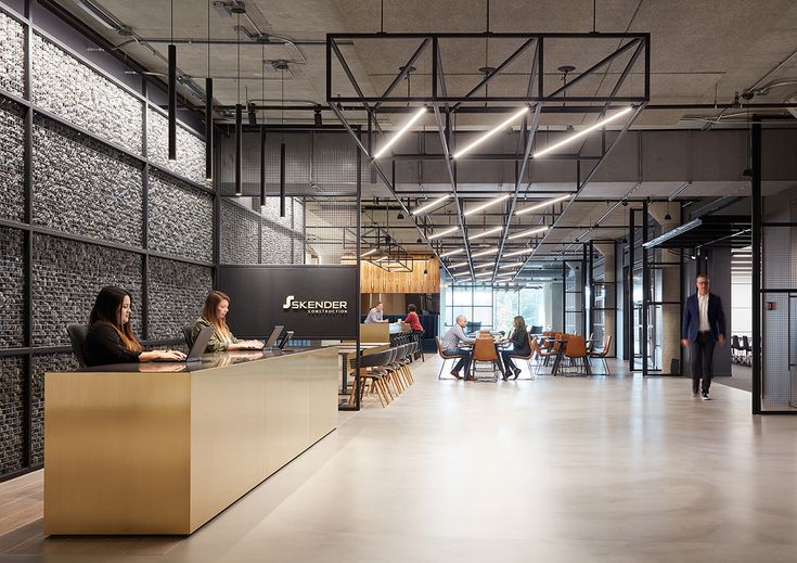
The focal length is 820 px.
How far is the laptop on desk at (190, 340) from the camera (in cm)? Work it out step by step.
Edges: (204, 322), (181, 359)
Actual size ≈ 27.3 cm
Size in pixels = √((204 - 181)² + (359 - 322)²) = 44 px
Distance from the camera = focal length · actual size / size in pixels = 820 · 27.3 / 44 = 508.8 cm
